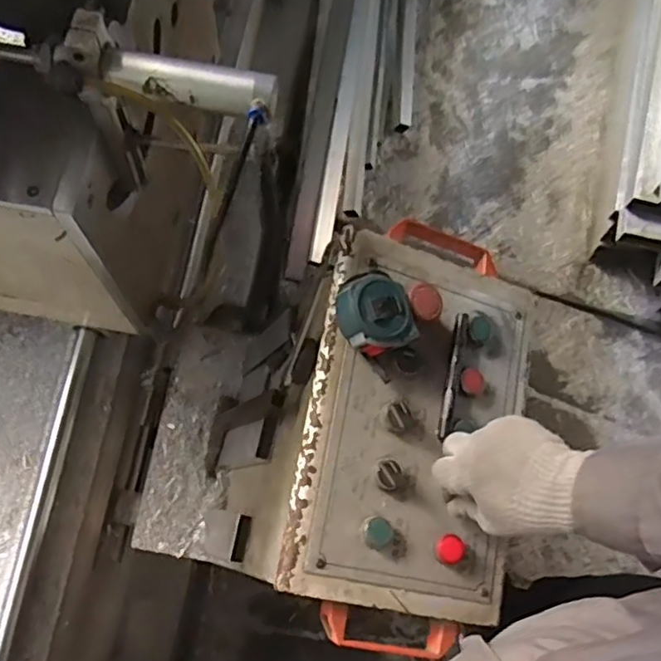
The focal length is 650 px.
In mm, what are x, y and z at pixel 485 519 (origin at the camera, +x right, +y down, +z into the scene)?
(131, 162, 541)

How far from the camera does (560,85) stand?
1703 millimetres

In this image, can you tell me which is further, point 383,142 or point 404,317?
point 383,142

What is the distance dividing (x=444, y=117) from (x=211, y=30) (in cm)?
82.9

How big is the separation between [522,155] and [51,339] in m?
1.19

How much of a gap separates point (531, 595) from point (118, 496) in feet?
2.74

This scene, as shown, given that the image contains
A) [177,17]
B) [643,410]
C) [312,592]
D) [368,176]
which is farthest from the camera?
[368,176]

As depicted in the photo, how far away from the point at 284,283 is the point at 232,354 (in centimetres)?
41.3

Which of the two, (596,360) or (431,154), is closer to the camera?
(596,360)

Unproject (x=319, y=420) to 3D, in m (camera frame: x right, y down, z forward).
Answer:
(-0.010, 0.084, 0.588)

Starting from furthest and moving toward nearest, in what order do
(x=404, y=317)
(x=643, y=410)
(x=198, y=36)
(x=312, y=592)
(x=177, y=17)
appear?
1. (x=643, y=410)
2. (x=198, y=36)
3. (x=177, y=17)
4. (x=404, y=317)
5. (x=312, y=592)

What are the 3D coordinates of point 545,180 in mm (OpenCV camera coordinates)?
(502, -339, 1599)

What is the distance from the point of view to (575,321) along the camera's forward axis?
1.47 meters

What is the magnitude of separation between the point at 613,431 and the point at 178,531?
977 mm

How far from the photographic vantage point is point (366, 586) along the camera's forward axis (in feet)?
1.85

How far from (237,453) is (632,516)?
21.82 inches

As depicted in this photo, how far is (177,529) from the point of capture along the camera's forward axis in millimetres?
892

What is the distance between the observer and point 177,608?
1.10 m

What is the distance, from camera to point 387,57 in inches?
65.29

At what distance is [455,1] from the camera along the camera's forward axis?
1809 mm

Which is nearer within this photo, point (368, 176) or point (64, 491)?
point (64, 491)

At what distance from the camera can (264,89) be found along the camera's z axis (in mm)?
557

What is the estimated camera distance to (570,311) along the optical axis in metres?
1.48
